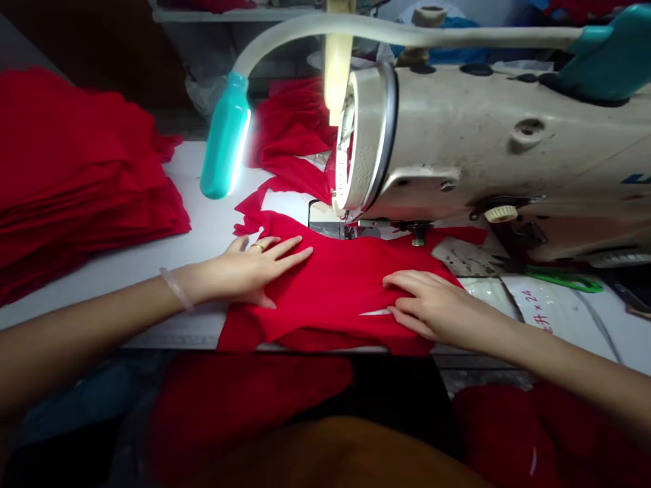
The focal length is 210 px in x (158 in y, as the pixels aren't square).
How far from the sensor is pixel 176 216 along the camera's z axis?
0.998 feet

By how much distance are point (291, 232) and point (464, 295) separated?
0.808ft

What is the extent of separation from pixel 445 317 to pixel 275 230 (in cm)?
26.3

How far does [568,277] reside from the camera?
1.030ft

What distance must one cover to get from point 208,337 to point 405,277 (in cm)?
26.9

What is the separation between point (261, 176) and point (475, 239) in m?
0.396

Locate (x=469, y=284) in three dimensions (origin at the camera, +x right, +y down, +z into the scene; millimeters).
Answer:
(203, 76, 312)

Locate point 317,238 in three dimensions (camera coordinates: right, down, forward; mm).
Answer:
(-13, -11, 335)

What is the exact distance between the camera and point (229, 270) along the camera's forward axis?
0.654 feet

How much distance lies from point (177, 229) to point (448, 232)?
429 millimetres

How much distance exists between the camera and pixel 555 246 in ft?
0.913

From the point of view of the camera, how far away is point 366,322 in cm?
26.6

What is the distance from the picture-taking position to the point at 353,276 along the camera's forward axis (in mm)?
298

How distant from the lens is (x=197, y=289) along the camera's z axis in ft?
0.569

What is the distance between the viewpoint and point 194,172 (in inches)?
15.78

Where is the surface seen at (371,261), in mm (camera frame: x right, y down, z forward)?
(65, 33, 307)

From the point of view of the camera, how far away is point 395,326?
10.44 inches
